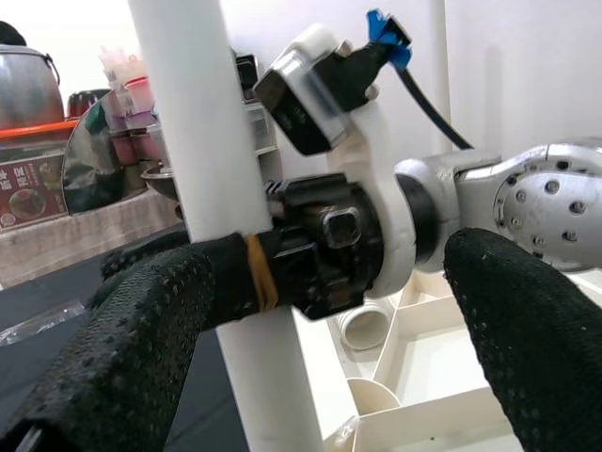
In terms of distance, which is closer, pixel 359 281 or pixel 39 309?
pixel 359 281

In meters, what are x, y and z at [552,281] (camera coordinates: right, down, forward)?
(0.047, 0.010, 0.070)

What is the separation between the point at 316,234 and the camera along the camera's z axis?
14.5 cm

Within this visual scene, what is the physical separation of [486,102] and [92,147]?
107.8cm

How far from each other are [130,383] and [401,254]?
12.5 centimetres

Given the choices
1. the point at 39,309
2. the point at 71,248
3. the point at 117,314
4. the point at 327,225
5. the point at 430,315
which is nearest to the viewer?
the point at 117,314

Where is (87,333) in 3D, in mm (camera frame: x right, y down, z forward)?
(-35, 18, 61)

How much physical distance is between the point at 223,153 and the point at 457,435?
0.896 feet

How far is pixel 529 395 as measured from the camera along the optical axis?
0.07 meters

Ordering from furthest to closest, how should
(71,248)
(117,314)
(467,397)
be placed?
(71,248), (467,397), (117,314)

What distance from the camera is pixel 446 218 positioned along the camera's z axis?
7.07 inches

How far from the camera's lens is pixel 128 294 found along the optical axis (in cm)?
7.0

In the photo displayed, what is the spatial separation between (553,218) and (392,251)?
69 mm

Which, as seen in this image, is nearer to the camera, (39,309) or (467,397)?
(467,397)

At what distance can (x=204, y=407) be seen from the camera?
332mm

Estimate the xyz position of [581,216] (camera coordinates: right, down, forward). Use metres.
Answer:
(0.112, -0.004, 0.152)

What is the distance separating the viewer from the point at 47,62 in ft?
3.70

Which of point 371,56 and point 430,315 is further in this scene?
point 430,315

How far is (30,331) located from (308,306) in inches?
20.14

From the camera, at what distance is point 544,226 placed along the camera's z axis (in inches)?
6.33

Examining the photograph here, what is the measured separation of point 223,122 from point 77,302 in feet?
1.77

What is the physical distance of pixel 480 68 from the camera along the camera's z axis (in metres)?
0.71

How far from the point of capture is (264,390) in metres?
0.17
